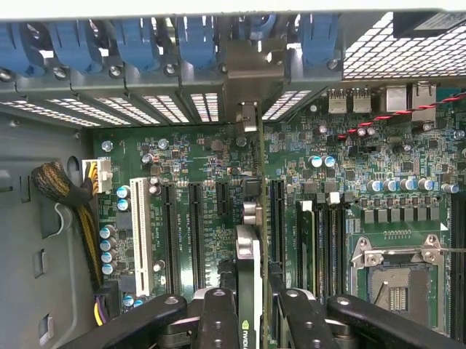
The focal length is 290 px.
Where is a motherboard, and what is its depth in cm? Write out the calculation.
Position in the image: (358, 205)
Edge pixels: (100, 194), (450, 218)
Size in the image = √((450 - 100)² + (218 - 194)²) = 351 px
Physical size ≈ 27.5 cm
Depth = focal length × physical size / size in the image = 290 × 27.5 / 351 = 22.7 cm
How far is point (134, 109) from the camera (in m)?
0.15
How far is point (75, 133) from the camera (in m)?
0.20
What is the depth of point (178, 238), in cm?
21.9
